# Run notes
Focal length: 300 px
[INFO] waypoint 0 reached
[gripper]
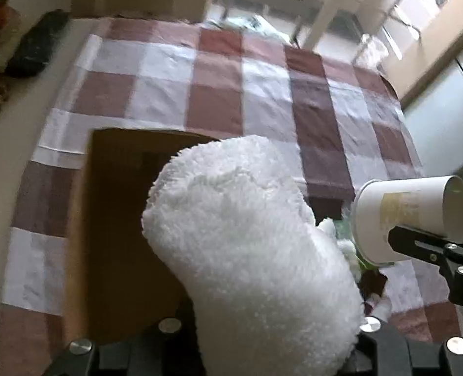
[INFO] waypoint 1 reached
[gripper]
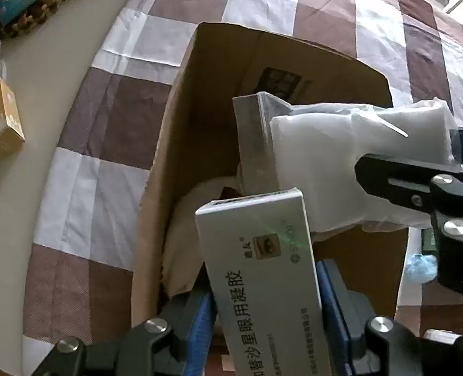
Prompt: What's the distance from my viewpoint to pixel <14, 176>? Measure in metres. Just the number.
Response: 0.296

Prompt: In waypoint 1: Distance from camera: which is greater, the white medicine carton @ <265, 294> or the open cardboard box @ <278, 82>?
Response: open cardboard box

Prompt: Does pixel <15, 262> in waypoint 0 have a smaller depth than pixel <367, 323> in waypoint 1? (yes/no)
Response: no

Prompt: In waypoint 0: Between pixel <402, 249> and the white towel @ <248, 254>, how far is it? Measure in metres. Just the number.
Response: 0.139

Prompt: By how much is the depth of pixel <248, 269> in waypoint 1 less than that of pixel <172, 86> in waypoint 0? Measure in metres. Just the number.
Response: 0.438

